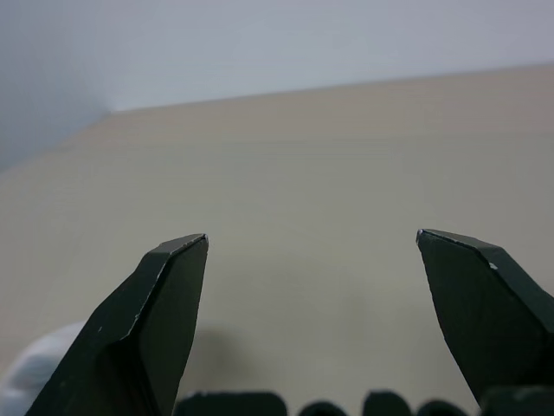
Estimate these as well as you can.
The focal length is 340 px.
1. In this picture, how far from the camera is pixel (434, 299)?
0.093 m
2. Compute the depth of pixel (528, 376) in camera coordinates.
0.062 m
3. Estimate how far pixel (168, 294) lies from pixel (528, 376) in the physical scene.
0.070 m
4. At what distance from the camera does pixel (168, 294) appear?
0.070 m
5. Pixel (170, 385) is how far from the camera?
0.069 m
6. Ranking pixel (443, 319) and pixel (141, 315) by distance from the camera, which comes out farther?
pixel (443, 319)
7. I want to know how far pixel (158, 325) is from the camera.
0.065 m
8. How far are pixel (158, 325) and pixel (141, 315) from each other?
0.006 m
